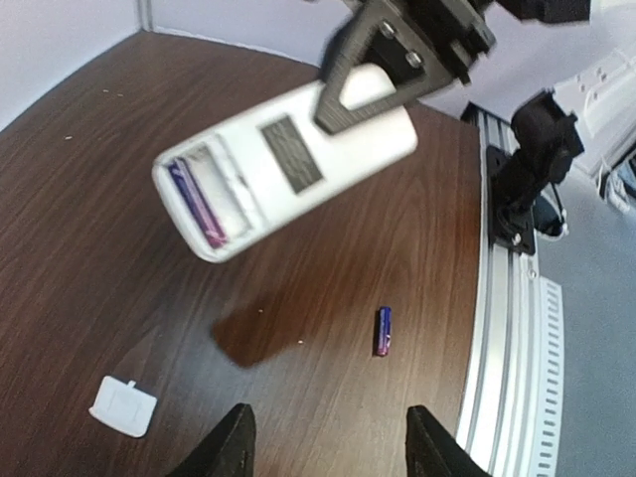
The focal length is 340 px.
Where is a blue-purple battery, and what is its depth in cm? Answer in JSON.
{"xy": [383, 343], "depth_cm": 27.0}
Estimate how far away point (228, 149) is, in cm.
13.8
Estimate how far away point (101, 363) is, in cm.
22.0
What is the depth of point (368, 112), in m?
0.154
